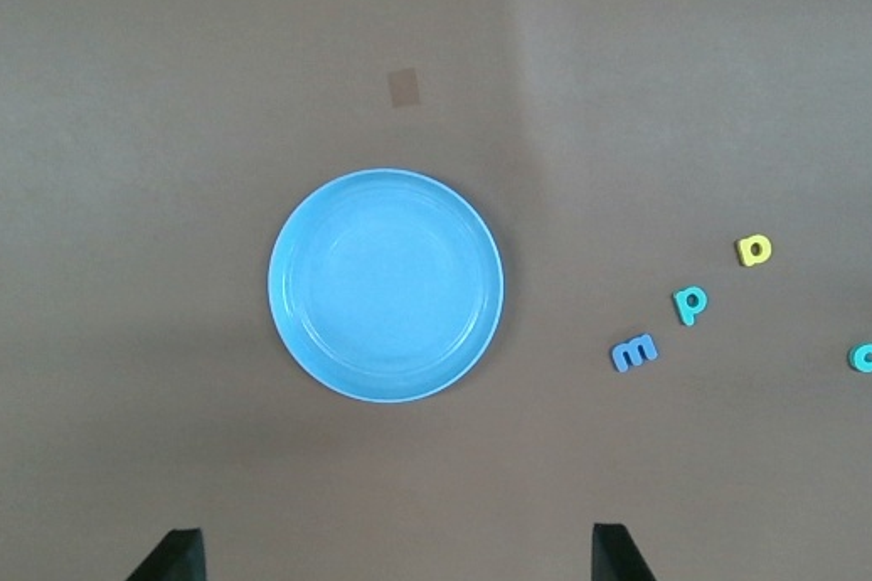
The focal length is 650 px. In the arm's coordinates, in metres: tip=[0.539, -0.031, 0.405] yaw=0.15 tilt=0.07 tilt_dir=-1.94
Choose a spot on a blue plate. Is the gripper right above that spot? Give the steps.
Blue plate: at (388, 283)
Going straight down, the gripper lands at: (447, 294)
Gap right in the picture ≈ -0.051 m
Gap up in the picture ≈ 0.011 m
Picture right, in the arm's axes = (cos(yaw), sin(yaw)) = (cos(0.15), sin(0.15)) = (0.989, 0.149)
Picture up, in the arm's axes = (-sin(yaw), cos(yaw)) = (-0.149, 0.989)
Move = gap right * picture right + gap up * picture up = -0.051 * (0.989, 0.149) + 0.011 * (-0.149, 0.989) = (-0.052, 0.003) m
Goal = tip + move = (0.539, -0.031) + (-0.052, 0.003) = (0.487, -0.028) m
Length of the move = sqrt((-0.052)^2 + 0.003^2) = 0.052 m
Lined up (within 0.02 m)? 0.052 >= 0.02, so no
